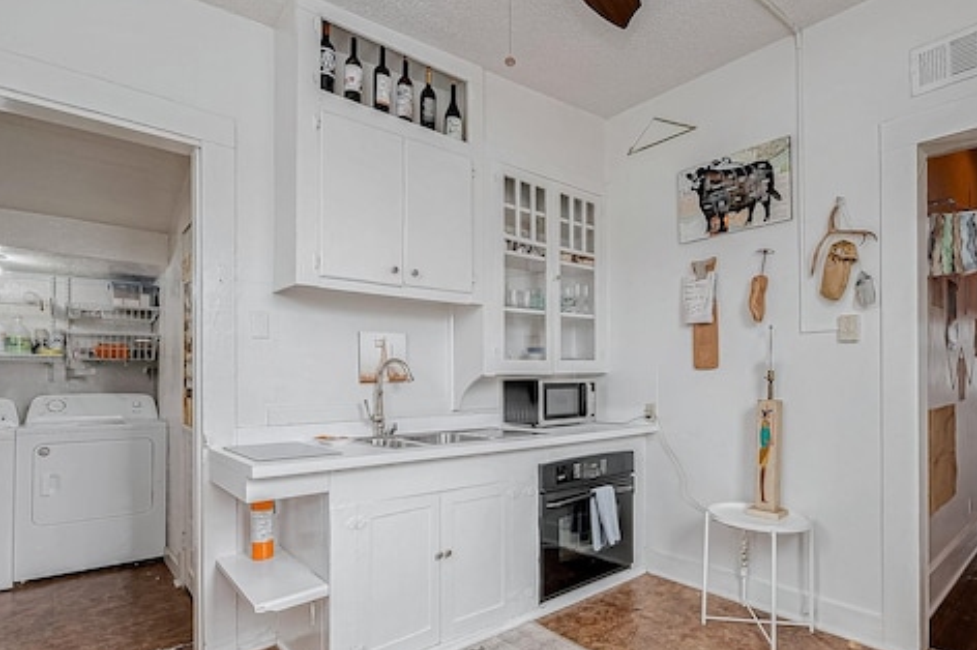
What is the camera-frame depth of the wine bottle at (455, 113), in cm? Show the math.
Opposite edges: (453, 84), (460, 141)
True size across the line of sight ≈ 29.3 cm
Size in pixels = √((460 - 453)² + (141 - 84)²) = 57 px
Focal length ≈ 560 px
Depth = focal length · true size / size in pixels = 560 · 29.3 / 57 = 287.9 cm
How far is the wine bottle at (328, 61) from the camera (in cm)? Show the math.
Opposite edges: (328, 22), (328, 92)
True size across the line of sight ≈ 30.1 cm
Size in pixels = 92 - 22 = 70 px
Depth = focal length · true size / size in pixels = 560 · 30.1 / 70 = 240.8 cm
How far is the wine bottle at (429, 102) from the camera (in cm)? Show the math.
Opposite edges: (428, 68), (428, 128)
True size across the line of sight ≈ 30.1 cm
Size in pixels = 128 - 68 = 60 px
Depth = focal length · true size / size in pixels = 560 · 30.1 / 60 = 280.9 cm
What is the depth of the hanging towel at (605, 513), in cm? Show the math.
Opposite edges: (601, 486), (607, 547)
True size across the line of sight ≈ 32.8 cm
Size in pixels = √((607 - 601)² + (547 - 486)²) = 61 px
Depth = focal length · true size / size in pixels = 560 · 32.8 / 61 = 301.1 cm
